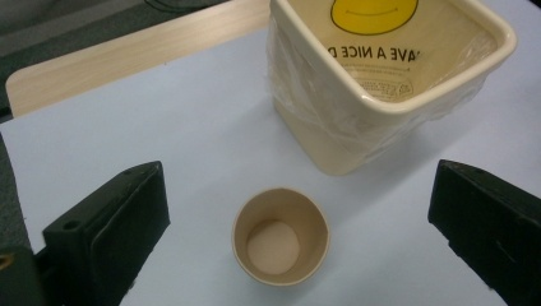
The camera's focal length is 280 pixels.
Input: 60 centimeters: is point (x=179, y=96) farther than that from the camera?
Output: No
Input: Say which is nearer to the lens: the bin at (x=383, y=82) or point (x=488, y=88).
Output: The bin at (x=383, y=82)
